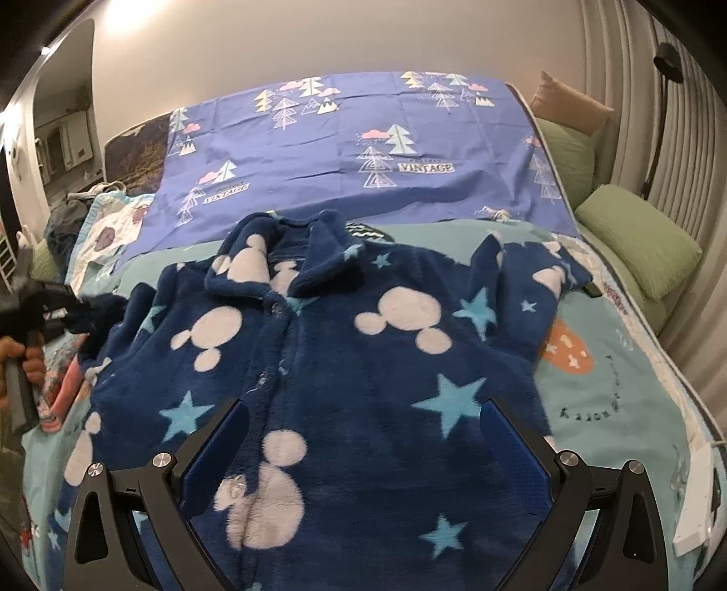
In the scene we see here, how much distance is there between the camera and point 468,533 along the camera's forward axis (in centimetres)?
11.8

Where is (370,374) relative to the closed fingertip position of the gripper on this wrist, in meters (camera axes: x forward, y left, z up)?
(0.075, -0.003, -0.005)

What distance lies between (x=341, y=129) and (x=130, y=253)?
30.15 inches

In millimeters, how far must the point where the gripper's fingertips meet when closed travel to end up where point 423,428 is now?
66

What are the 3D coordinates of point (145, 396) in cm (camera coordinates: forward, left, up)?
(18.9, 19.6, -7.1)

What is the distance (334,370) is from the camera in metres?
0.208

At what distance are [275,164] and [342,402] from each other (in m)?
0.784

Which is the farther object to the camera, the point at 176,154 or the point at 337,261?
the point at 176,154

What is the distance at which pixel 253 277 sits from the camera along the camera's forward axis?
0.280m

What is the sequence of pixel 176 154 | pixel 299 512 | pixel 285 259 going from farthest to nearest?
pixel 176 154 > pixel 285 259 > pixel 299 512

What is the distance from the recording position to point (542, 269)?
32.9 cm

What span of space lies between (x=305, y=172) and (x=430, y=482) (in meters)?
0.761

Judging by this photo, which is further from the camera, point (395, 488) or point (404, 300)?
point (404, 300)

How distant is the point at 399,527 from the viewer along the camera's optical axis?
0.402 ft

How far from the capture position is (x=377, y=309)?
0.258m

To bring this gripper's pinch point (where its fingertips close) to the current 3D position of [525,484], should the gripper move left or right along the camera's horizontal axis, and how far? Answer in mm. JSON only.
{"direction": "right", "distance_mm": 50}

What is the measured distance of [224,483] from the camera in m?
0.137

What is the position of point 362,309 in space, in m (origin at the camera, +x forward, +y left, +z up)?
(0.259, 0.001, 0.007)

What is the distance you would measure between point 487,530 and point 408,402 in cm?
10.4

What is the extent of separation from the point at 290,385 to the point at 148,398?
0.455 ft

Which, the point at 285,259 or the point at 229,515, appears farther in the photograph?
the point at 285,259

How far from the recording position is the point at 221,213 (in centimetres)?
64.0

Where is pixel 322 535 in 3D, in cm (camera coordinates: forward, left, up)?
(11.8, 2.3, -11.8)

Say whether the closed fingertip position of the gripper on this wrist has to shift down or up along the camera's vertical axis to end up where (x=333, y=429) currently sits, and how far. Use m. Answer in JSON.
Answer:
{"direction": "down", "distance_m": 0.035}

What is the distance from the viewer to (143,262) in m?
0.475

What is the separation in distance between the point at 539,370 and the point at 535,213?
670mm

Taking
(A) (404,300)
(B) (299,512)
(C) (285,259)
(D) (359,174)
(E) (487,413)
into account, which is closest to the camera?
(E) (487,413)
